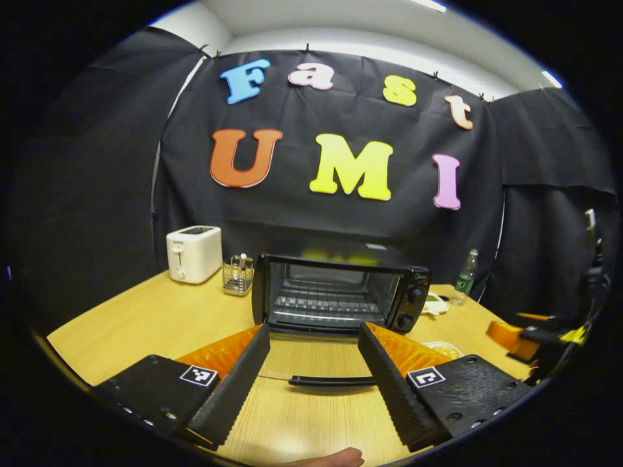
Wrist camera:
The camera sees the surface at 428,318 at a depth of 43.8 cm.
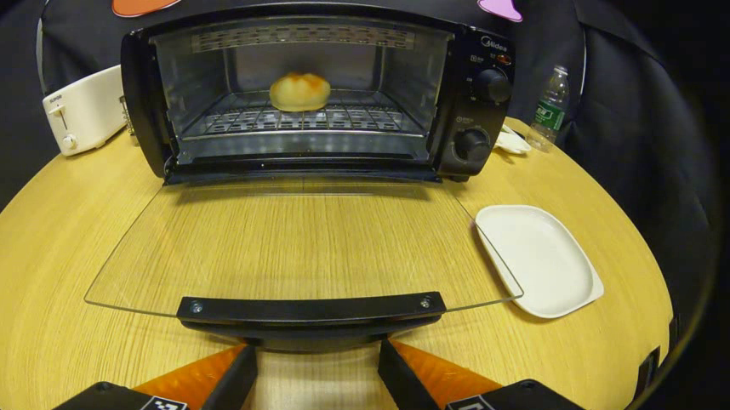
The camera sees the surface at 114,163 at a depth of 26.4 cm.
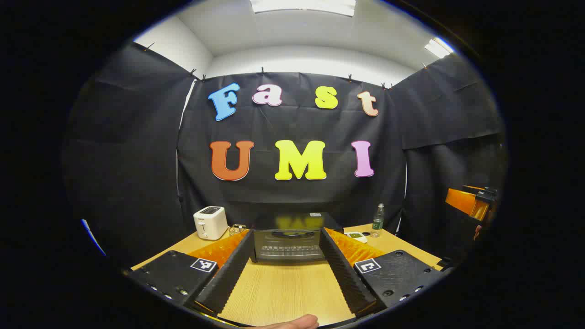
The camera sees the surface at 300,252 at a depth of 44.4 cm.
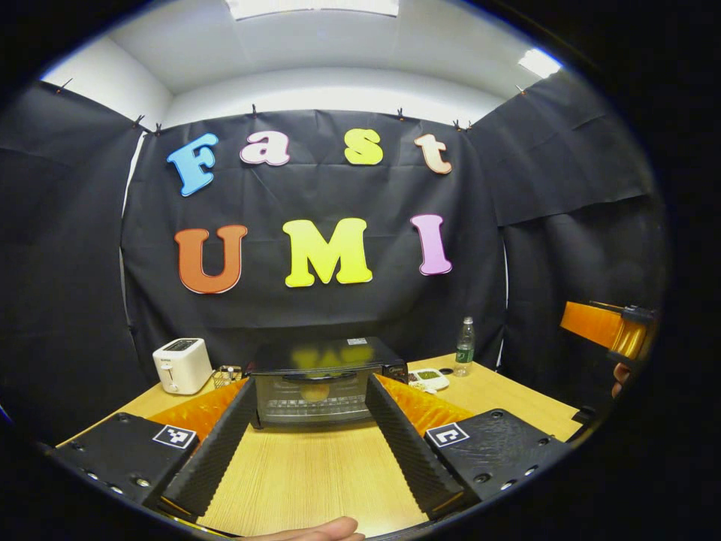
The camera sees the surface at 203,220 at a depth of 79.2 cm.
